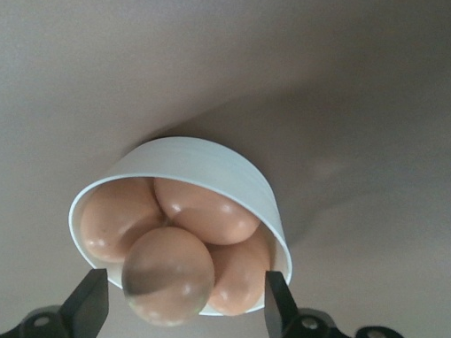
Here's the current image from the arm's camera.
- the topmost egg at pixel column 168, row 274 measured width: 4.1 centimetres.
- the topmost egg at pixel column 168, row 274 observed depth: 14.5 centimetres.
